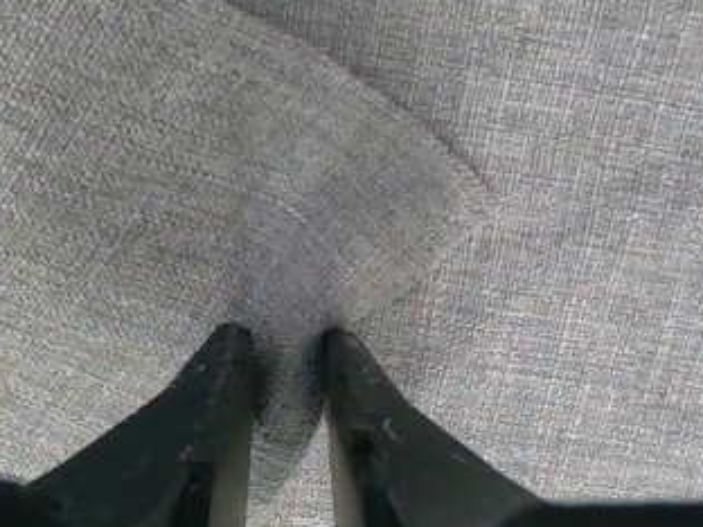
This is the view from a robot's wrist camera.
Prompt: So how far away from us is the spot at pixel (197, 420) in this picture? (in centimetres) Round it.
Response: 9cm

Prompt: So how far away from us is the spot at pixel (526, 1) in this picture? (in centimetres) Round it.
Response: 13cm

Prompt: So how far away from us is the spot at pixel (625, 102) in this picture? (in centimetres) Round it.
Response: 14cm

